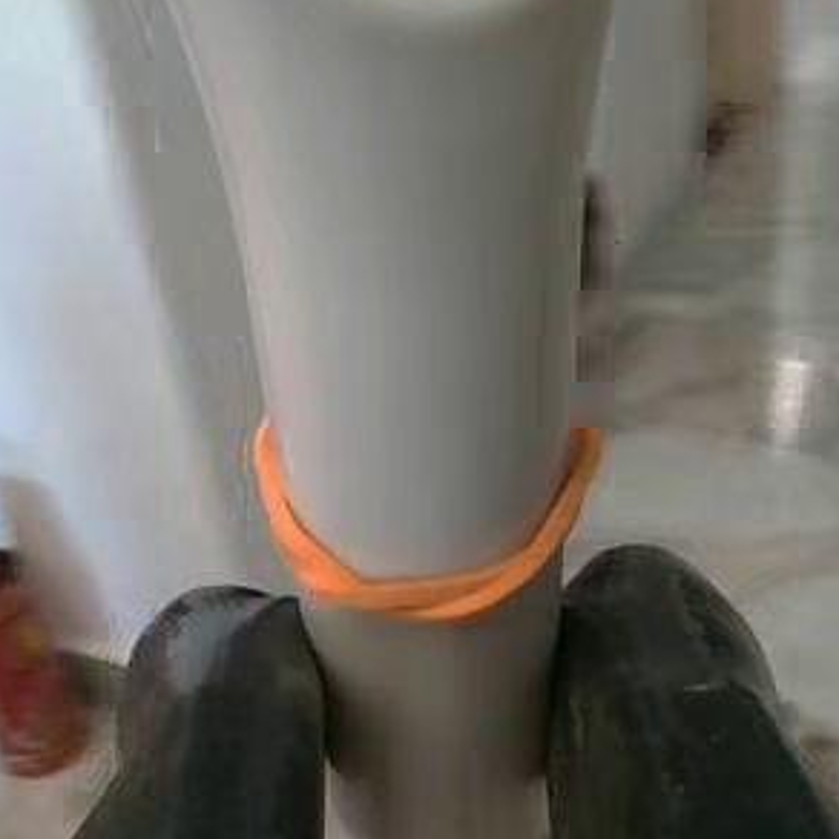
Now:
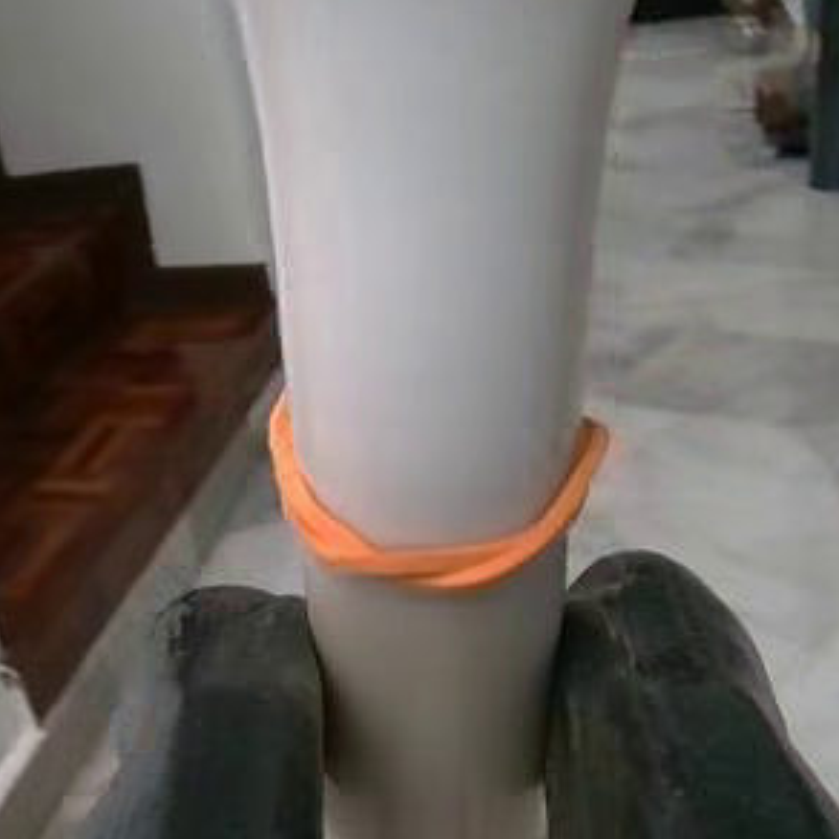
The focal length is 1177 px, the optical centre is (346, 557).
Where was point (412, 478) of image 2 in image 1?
moved
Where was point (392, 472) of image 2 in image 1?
moved
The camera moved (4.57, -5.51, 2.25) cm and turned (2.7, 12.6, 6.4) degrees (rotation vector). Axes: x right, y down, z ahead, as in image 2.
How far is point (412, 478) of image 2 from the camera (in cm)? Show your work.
Match in image 1: it moved, so can't triangulate
Depth ≈ 7.4 cm
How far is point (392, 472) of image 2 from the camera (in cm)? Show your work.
Match in image 1: it moved, so can't triangulate
Depth ≈ 7.5 cm
